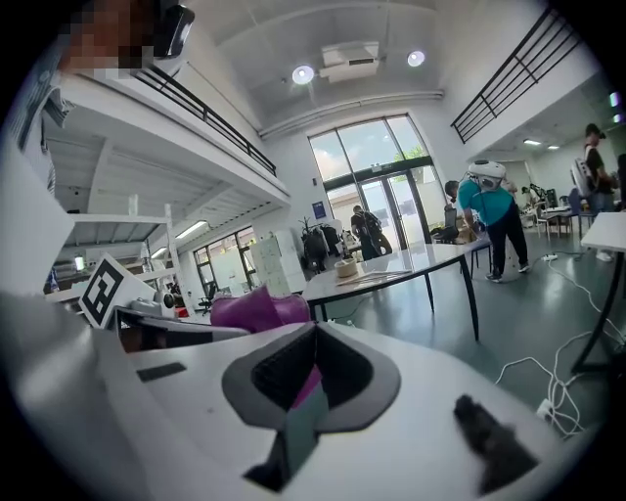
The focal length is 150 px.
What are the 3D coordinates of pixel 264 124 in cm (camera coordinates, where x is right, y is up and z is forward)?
(-163.6, 401.8, 373.7)

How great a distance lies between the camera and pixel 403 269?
842mm

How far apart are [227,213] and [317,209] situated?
2670 millimetres

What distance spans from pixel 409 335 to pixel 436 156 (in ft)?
16.604

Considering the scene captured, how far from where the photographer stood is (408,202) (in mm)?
3888

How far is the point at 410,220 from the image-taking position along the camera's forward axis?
12.830 ft

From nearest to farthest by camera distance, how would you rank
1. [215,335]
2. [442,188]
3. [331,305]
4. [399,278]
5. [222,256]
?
[215,335]
[399,278]
[331,305]
[442,188]
[222,256]

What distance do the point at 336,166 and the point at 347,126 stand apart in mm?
1576

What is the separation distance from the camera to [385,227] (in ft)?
13.408

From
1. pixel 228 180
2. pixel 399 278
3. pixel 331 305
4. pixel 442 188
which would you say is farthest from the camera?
pixel 442 188

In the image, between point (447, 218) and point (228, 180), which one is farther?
point (447, 218)

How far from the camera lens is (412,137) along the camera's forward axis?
370.0 cm

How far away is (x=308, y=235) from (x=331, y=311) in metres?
1.765

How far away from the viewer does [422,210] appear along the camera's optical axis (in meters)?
3.767

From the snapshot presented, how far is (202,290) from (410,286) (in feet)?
23.615

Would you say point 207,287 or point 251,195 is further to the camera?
point 207,287

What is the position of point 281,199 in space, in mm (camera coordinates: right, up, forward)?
(-901, 1340, 3673)

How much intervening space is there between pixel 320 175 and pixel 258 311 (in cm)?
455.5

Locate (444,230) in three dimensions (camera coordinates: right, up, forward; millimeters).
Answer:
(3196, 505, 2983)

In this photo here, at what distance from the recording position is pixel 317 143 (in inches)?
166.21

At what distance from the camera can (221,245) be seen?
511.7 centimetres

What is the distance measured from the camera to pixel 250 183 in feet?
7.836

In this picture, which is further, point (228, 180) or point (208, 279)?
point (208, 279)
